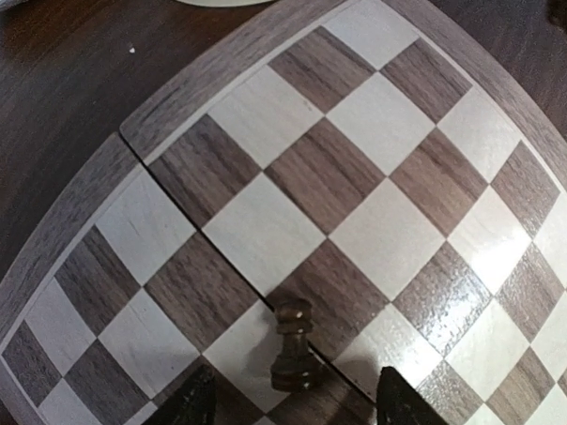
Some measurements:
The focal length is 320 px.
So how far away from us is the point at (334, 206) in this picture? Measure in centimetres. 10.3 centimetres
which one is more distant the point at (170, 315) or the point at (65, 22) the point at (65, 22)
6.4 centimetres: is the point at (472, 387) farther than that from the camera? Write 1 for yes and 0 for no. 1
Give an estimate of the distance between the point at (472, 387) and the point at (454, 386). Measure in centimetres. 0.9 centimetres
